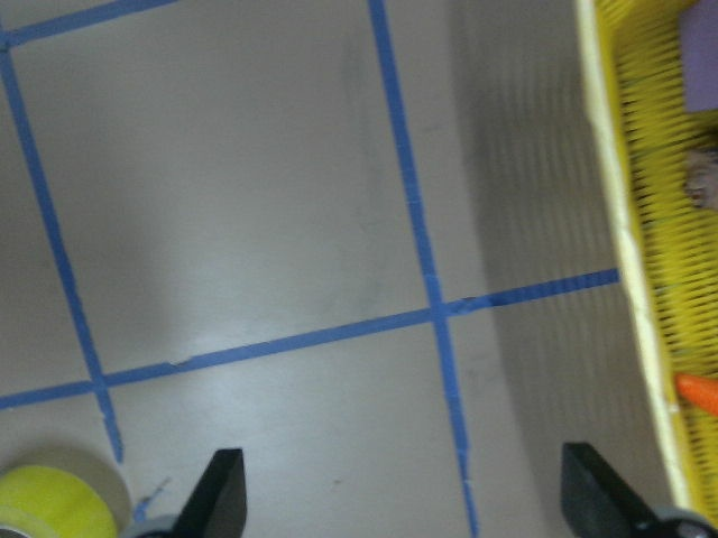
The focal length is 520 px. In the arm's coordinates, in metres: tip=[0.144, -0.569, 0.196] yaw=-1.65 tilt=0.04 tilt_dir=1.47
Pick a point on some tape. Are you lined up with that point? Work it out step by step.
Tape: pixel (46, 503)
Going straight down, the gripper lands at: (392, 327)
Offset right in the picture ≈ -0.232 m
Offset up in the picture ≈ -0.112 m
Picture right, in the arm's axes = (cos(yaw), sin(yaw)) = (cos(-1.65), sin(-1.65)) = (-0.079, -0.997)
Picture up, in the arm's axes = (-sin(yaw), cos(yaw)) = (0.997, -0.079)
Move = offset right · picture right + offset up · picture up = -0.232 · (-0.079, -0.997) + (-0.112) · (0.997, -0.079) = (-0.093, 0.240) m
Goal = tip + move = (0.144, -0.569) + (-0.093, 0.240) = (0.051, -0.329) m
Distance to move = √((-0.093)² + 0.240²) = 0.257 m
Lined up (within 0.02 m)? 0.257 ≥ 0.02, so no
